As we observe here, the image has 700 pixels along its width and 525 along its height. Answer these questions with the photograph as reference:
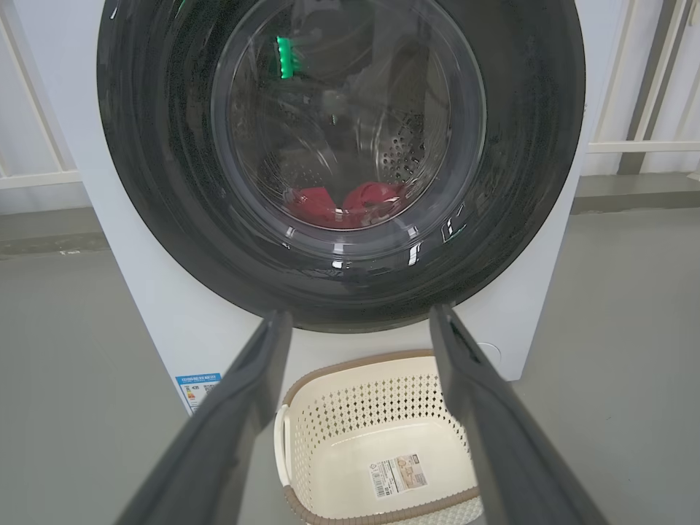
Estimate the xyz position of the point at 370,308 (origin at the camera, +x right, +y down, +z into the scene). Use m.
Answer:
(0.024, 0.057, 0.443)

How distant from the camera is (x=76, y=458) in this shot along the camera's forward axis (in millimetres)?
558

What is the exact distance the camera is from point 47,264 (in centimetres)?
110.3

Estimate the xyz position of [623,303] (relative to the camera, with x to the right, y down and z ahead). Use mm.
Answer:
(626, 96, 778)

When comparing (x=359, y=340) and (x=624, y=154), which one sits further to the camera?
(x=624, y=154)

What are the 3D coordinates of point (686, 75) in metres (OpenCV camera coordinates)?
(1.130, -0.631, 1.081)

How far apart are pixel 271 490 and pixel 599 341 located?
2.142ft

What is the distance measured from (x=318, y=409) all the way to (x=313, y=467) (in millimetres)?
78

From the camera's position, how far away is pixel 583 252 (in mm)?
970

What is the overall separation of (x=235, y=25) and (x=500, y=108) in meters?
0.265

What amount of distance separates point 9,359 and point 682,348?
137.0 cm

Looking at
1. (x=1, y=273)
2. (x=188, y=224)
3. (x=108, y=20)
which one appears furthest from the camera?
(x=1, y=273)

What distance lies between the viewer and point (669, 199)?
3.777 feet

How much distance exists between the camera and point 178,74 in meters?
0.320

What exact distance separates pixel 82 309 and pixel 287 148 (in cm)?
77.0

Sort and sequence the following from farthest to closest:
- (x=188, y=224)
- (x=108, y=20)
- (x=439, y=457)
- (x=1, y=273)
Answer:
(x=1, y=273) → (x=439, y=457) → (x=188, y=224) → (x=108, y=20)

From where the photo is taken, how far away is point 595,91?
36.6 cm

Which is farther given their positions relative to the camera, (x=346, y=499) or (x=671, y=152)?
(x=671, y=152)

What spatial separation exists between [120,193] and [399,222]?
12.45 inches

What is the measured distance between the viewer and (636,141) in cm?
120.5

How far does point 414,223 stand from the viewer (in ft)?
1.484

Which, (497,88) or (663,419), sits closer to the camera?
(497,88)

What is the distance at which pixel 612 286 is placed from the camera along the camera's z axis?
2.724 feet
